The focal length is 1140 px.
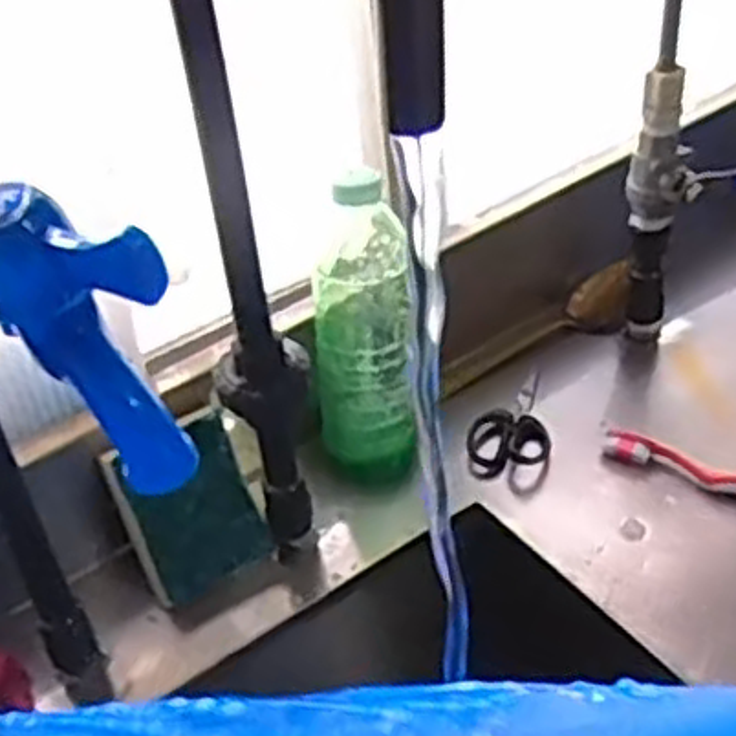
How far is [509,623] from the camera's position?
649 millimetres

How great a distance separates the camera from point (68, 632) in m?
0.633

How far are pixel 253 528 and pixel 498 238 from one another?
0.963 ft

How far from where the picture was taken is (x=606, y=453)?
75.0 cm

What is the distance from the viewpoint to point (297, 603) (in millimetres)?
704

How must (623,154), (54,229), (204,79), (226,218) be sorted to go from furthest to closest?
1. (623,154)
2. (226,218)
3. (204,79)
4. (54,229)

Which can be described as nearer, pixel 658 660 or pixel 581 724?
pixel 581 724

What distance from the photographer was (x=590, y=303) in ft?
2.713

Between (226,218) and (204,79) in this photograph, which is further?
(226,218)

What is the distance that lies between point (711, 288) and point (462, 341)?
10.31 inches

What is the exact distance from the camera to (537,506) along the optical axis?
0.726m

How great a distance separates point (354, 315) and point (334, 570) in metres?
0.161

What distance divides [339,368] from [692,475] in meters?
0.236

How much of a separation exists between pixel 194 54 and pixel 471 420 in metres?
0.361

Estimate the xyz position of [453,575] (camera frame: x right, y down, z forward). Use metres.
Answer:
(0.036, 0.089, 0.479)

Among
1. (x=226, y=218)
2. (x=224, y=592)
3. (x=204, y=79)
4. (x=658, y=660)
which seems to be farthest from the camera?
(x=224, y=592)

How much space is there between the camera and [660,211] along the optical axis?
0.761 meters

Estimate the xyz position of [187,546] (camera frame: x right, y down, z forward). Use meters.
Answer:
(-0.108, 0.107, 0.678)

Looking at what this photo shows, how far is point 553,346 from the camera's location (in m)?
0.841

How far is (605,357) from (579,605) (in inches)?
9.20

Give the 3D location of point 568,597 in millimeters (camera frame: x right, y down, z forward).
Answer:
(119, 136, 667)

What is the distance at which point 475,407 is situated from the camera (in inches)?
31.51

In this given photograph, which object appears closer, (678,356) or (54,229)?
(54,229)
